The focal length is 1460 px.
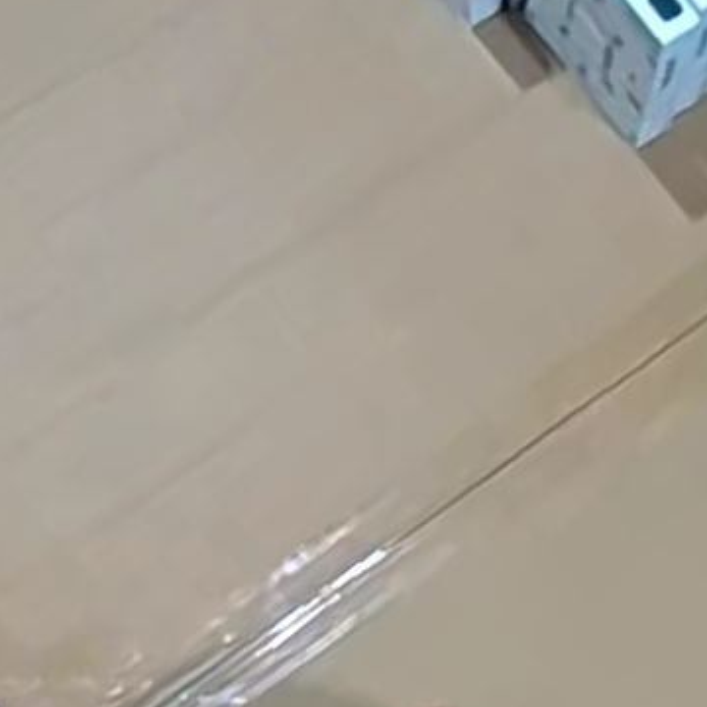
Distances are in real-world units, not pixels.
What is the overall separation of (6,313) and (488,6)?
0.263m

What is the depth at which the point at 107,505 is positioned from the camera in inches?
24.24

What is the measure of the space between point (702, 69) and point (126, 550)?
0.319 metres

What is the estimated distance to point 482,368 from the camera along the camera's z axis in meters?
0.620

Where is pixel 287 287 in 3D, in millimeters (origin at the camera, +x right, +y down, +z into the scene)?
(-30, -30, 660)

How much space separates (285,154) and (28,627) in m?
0.246

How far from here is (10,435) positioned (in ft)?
2.084

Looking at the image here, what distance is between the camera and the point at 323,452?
616 mm

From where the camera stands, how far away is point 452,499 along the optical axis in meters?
0.599

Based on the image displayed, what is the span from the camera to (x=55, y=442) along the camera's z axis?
633mm

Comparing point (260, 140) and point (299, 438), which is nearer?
point (299, 438)

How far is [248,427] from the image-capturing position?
63.1 cm

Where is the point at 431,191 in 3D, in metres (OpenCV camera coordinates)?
(0.035, -0.074, 0.666)

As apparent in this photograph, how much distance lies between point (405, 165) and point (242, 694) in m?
0.251

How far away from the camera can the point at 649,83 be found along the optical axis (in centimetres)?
61.2

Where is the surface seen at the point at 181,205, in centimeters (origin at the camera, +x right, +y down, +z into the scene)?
(-8.0, -6.9, 68.1)

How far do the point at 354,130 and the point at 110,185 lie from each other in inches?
4.57

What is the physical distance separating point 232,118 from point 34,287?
0.121 metres

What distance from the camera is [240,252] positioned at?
2.205 ft
